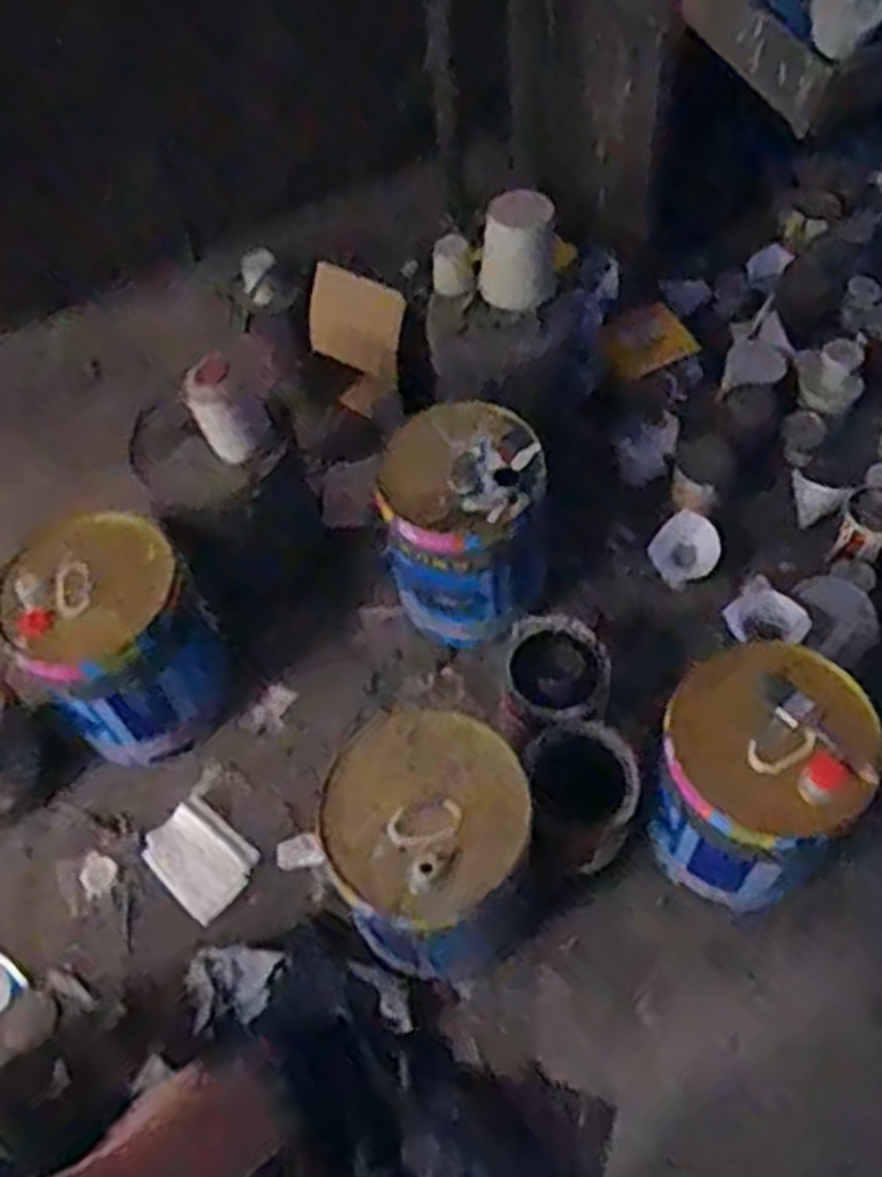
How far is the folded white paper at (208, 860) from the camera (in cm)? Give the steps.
Opposite edges: (163, 822), (238, 898)
Real size ≈ 16.4 cm
Apparent size = √((238 - 163)² + (898 - 822)²) = 107 px
Focal length ≈ 990 px
Depth = focal length × real size / apparent size = 990 × 16.4 / 107 = 151.7 cm
